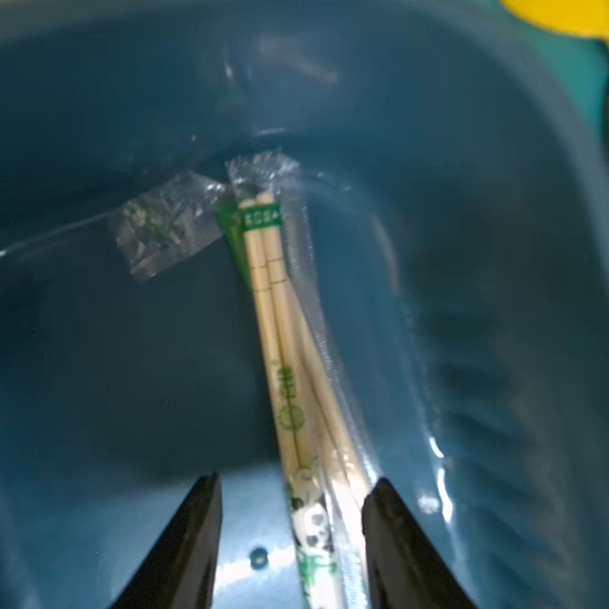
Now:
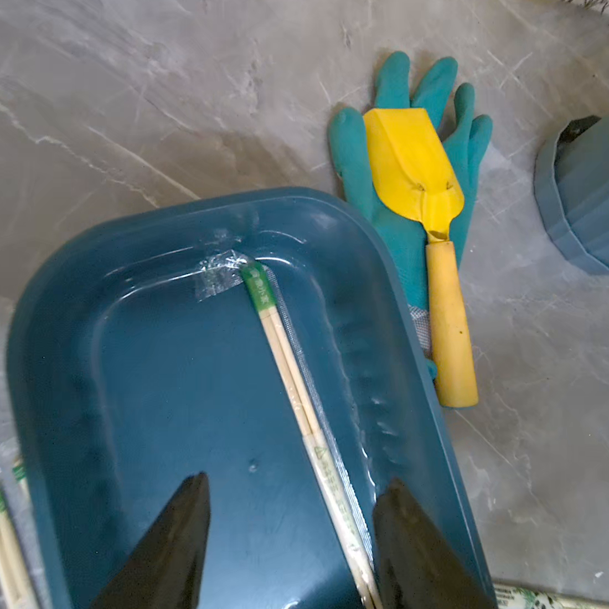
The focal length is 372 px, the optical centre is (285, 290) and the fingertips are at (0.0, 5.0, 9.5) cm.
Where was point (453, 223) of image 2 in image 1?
out of view
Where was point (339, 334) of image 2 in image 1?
[425, 330]
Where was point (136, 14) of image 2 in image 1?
out of view
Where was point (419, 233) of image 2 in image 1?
[599, 66]
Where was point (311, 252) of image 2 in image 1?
[365, 156]
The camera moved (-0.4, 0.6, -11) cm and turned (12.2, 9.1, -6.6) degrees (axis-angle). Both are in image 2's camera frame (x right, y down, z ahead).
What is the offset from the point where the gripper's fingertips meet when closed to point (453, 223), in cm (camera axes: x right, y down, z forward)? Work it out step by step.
Match in image 1: out of view, so can't triangulate
Estimated depth ≈ 26.2 cm
Right of the camera ≈ 11.9 cm
Down from the camera ≈ -4.4 cm
Offset = (right, down, depth) - fingertips = (11.9, -4.4, 26.2) - (0.0, 5.0, 9.5) = (11.9, -9.4, 16.7) cm
Between the fingers? no
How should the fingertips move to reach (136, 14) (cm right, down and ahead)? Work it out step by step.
Match in image 1: out of view, so can't triangulate
Estimated depth ≈ 23.0 cm
Right of the camera ≈ -9.2 cm
Down from the camera ≈ -16.0 cm
Offset = (right, down, depth) - fingertips = (-9.2, -16.0, 23.0) - (0.0, 5.0, 9.5) = (-9.2, -21.0, 13.5) cm
Between the fingers? no
